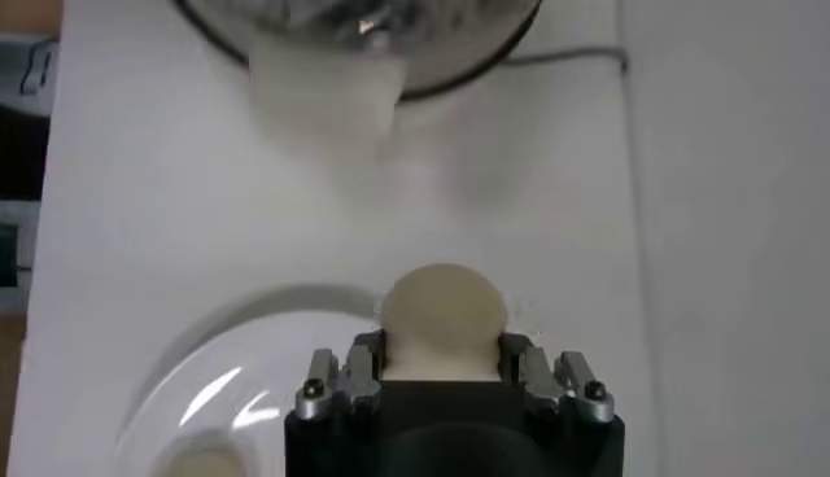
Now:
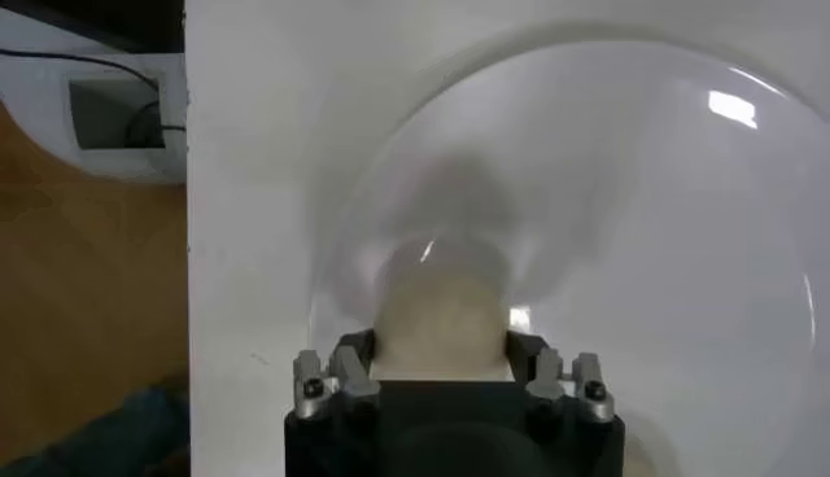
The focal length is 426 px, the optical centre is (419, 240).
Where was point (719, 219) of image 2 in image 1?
hidden
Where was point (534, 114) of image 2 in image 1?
[262, 360]
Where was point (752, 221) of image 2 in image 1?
hidden
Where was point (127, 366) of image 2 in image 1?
out of view
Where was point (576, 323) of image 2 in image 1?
out of view
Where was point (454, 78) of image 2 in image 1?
[217, 335]
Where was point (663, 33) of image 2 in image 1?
[343, 308]
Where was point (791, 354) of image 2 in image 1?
out of view
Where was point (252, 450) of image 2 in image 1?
out of view
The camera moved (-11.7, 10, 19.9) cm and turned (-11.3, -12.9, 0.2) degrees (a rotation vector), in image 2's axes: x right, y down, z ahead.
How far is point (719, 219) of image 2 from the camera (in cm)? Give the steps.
Match in image 1: hidden, so can't triangulate
Depth by eye ~ 24.1 cm
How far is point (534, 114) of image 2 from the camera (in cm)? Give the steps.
Match in image 1: (262, 360)
Lens distortion: small
Corrected for the turn = (262, 360) rotated by (11.3, 12.9, -0.2) degrees = (368, 269)
Shift in x = 368 - 534 = -166 px
Pixels from centre = 368 - 419 = -51 px
Depth = (focal length * move right - pixels from centre * move ahead) / shift = (426 * (-11.7) - (-51) * 19.9) / (-166) = (-4984.2 - (-1014.9)) / (-166) = -3969.3 / (-166) = 23.9 cm
